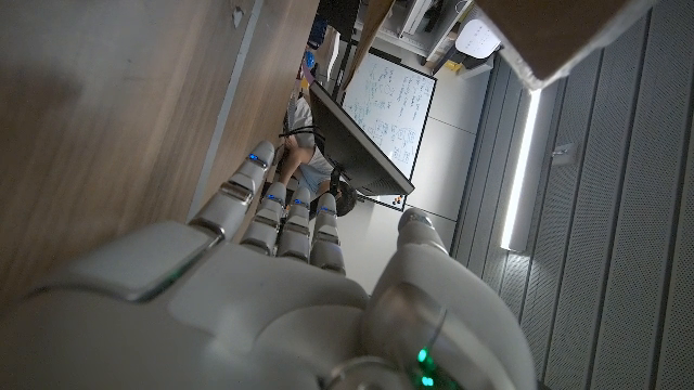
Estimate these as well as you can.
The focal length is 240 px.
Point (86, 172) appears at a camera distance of 0.120 metres.
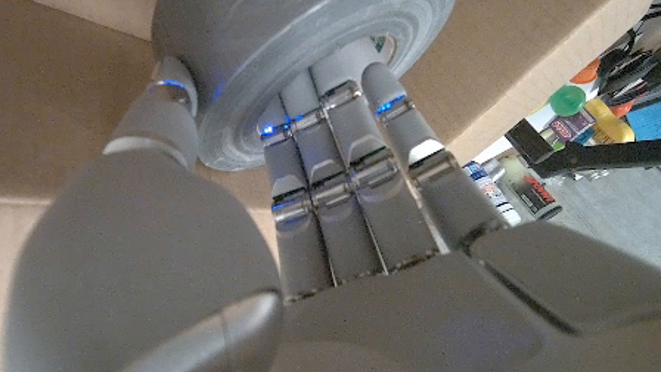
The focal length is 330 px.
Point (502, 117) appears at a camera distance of 0.254 metres.
